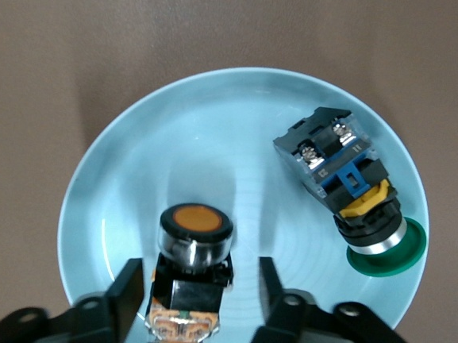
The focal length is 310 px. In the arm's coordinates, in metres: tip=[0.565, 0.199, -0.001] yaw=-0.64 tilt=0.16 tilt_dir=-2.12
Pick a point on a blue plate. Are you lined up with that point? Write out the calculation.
Blue plate: pixel (226, 153)
Where the gripper would land: (201, 272)
Gap right in the image ~ 0.015 m
Gap up in the image ~ 0.062 m
Image right, in the arm's axes = (cos(yaw), sin(yaw)) = (cos(-0.64), sin(-0.64)) = (0.802, -0.597)
Image up, in the arm's axes = (-sin(yaw), cos(yaw)) = (0.597, 0.802)
Move = gap right * image right + gap up * image up = 0.015 * (0.802, -0.597) + 0.062 * (0.597, 0.802) = (0.049, 0.041) m
Goal = tip + move = (0.565, 0.199) + (0.049, 0.041) = (0.614, 0.240) m
Length of the move = sqrt(0.049**2 + 0.041**2) = 0.064 m
Lined up (within 0.02 m)? 0.064 >= 0.02, so no
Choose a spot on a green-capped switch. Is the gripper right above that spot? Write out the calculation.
Green-capped switch: pixel (349, 188)
Where the gripper would land: (201, 272)
Gap right in the image ~ 0.064 m
Gap up in the image ~ 0.054 m
Image right, in the arm's axes = (cos(yaw), sin(yaw)) = (cos(-0.64), sin(-0.64)) = (0.802, -0.597)
Image up, in the arm's axes = (-sin(yaw), cos(yaw)) = (0.597, 0.802)
Move = gap right * image right + gap up * image up = 0.064 * (0.802, -0.597) + 0.054 * (0.597, 0.802) = (0.084, 0.005) m
Goal = tip + move = (0.565, 0.199) + (0.084, 0.005) = (0.649, 0.204) m
Length of the move = sqrt(0.084**2 + 0.005**2) = 0.084 m
Lined up (within 0.02 m)? 0.084 >= 0.02, so no
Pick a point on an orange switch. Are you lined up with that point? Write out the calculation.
Orange switch: pixel (190, 267)
Where the gripper would land: (201, 272)
Gap right in the image ~ -0.004 m
Gap up in the image ~ 0.015 m
Image right, in the arm's axes = (cos(yaw), sin(yaw)) = (cos(-0.64), sin(-0.64)) = (0.802, -0.597)
Image up, in the arm's axes = (-sin(yaw), cos(yaw)) = (0.597, 0.802)
Move = gap right * image right + gap up * image up = -0.004 * (0.802, -0.597) + 0.015 * (0.597, 0.802) = (0.006, 0.014) m
Goal = tip + move = (0.565, 0.199) + (0.006, 0.014) = (0.571, 0.213) m
Length of the move = sqrt(0.006**2 + 0.014**2) = 0.015 m
Lined up (within 0.02 m)? 0.015 < 0.02, so yes
